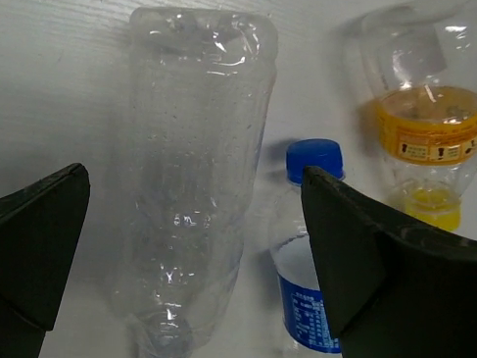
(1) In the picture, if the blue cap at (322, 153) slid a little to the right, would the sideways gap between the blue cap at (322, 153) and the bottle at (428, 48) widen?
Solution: No.
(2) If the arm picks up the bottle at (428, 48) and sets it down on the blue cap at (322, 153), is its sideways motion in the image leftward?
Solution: Yes.
